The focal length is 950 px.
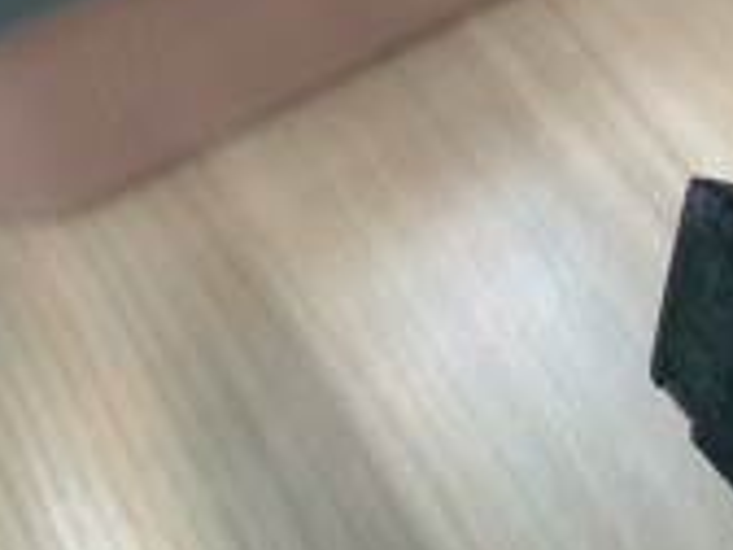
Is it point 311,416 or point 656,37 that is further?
point 656,37

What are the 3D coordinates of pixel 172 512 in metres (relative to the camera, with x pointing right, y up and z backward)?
(-0.039, -0.047, -0.188)

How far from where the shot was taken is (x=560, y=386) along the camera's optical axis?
204 millimetres

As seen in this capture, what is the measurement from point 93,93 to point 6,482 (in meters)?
0.081

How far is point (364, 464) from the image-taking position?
195 millimetres

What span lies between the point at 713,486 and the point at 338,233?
0.089 m

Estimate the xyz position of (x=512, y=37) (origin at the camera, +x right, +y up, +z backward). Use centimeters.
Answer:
(3.6, 6.0, -24.2)

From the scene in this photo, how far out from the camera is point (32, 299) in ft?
0.677

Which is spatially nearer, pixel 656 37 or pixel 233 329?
pixel 233 329

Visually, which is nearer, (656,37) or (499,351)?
(499,351)

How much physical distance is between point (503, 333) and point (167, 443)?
74mm

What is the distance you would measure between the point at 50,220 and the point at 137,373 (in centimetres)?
4.4

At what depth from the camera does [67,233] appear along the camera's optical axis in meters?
0.214

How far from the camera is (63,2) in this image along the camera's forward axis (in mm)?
148

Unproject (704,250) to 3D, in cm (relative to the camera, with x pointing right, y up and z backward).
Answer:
(3.1, 0.2, -9.4)

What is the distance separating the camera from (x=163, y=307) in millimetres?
207

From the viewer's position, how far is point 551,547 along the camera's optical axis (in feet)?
0.624

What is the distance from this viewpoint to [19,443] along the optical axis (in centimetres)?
19.3

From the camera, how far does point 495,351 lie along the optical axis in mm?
206

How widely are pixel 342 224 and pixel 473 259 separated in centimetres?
3.0

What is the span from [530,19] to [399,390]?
10.4 cm
